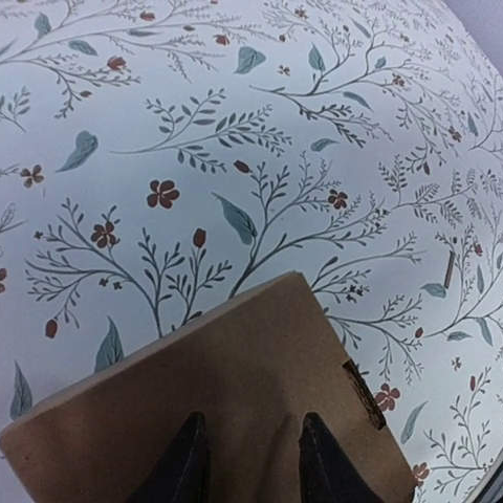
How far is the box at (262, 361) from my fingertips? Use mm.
21 millimetres
